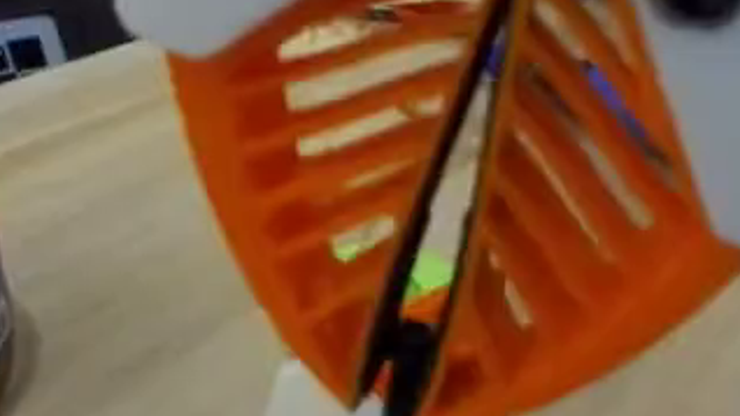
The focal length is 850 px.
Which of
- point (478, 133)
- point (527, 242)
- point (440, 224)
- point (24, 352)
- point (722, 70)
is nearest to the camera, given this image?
point (722, 70)

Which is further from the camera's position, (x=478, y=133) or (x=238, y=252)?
(x=478, y=133)

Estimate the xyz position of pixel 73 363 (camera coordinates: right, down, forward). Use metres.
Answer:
(-0.135, 0.073, 0.414)

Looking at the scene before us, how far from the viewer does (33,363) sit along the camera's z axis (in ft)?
1.361

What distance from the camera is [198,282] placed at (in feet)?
1.528

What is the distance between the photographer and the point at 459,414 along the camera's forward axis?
143 mm

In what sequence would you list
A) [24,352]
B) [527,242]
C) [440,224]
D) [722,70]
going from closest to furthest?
[722,70]
[527,242]
[24,352]
[440,224]

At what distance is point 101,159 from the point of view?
576 millimetres

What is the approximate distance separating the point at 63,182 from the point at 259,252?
44.0 centimetres

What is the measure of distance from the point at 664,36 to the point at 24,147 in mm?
545

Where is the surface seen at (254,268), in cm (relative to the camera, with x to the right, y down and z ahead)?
(-1.9, 1.0, 14.5)

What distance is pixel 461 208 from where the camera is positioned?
52.3cm

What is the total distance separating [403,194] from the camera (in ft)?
0.439

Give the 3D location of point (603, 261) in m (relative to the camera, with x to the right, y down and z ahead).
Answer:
(0.036, 0.008, 0.128)

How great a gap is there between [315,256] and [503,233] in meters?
0.033

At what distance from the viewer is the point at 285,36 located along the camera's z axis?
0.127 meters

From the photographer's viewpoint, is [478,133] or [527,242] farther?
[478,133]

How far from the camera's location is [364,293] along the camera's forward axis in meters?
0.144

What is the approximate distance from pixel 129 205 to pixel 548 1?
1.449 ft

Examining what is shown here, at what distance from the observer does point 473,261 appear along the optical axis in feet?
0.439

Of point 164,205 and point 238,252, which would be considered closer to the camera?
point 238,252

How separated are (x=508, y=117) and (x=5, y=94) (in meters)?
0.598

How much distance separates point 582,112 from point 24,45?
163.4 cm
